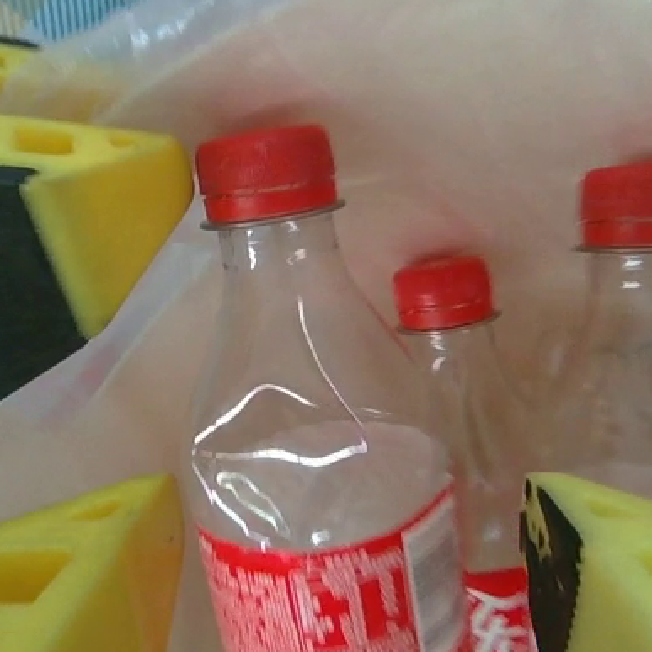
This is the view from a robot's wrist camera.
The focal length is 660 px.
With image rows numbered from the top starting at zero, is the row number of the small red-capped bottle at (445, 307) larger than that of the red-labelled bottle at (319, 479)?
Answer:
no
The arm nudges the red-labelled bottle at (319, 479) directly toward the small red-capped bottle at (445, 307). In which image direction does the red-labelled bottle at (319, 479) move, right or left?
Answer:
right
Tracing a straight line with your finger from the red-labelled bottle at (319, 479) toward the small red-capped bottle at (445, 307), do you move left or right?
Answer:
right
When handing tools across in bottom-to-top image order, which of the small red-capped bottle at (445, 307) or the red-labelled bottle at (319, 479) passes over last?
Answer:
the small red-capped bottle
